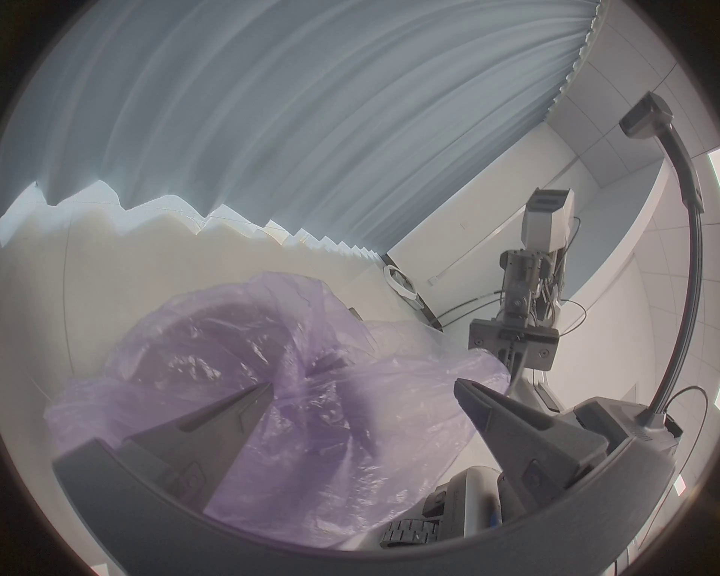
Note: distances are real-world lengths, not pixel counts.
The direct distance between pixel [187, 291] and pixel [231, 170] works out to 0.304 m.
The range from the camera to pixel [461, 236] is 1.788 m.
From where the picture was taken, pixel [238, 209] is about 0.543 m away.
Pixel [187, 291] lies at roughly 0.325 m from the camera.
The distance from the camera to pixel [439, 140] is 0.804 m.
